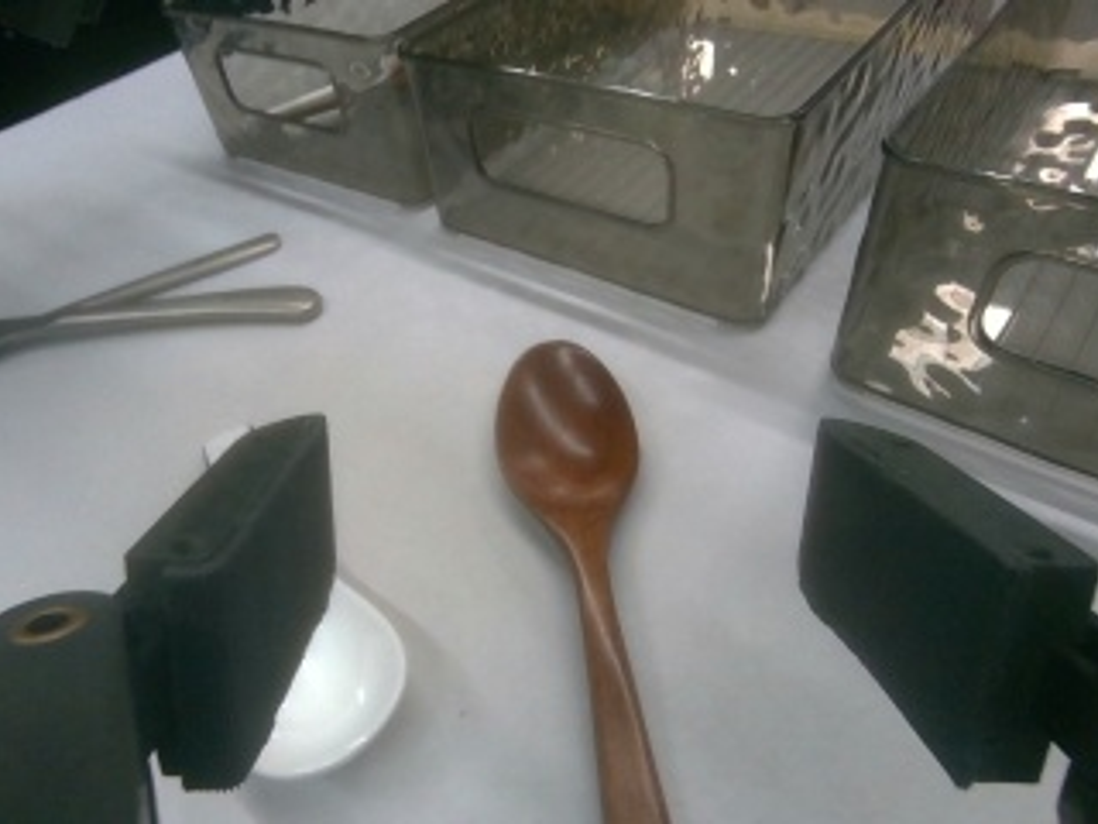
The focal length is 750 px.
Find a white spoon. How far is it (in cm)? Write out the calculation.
Pixel: (334, 678)
Opposite edges: (309, 775), (380, 611)
Size in pixels = √((380 - 309)² + (775 - 611)²) = 179 px
Physical size ≈ 4.0 cm
Depth = focal length · physical size / size in pixels = 750 · 4.0 / 179 = 16.8 cm
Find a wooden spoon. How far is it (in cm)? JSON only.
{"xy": [571, 465], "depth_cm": 20.7}
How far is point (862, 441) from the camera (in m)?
0.09
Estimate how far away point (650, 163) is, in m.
0.34
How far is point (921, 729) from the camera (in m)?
0.08
